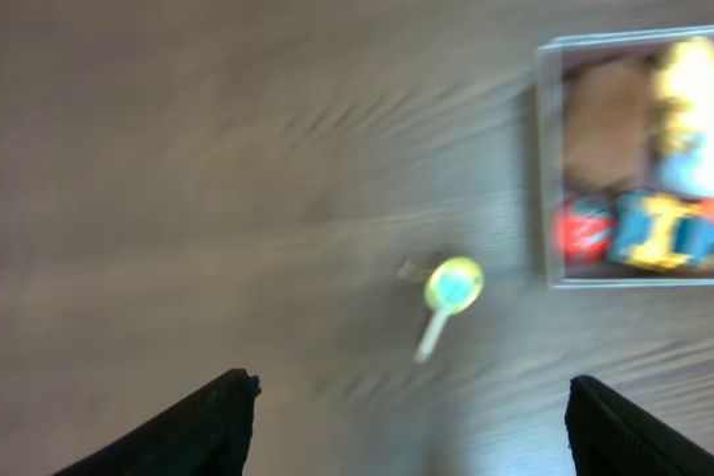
Which way should the wrist camera pan, right or left, to push the brown soft toy seen at x=610, y=97 out of the image soonest? Format: JSON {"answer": "left"}
Relative to the brown soft toy seen at x=610, y=97, is the camera's pointing error a rightward one? Format: JSON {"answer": "no"}
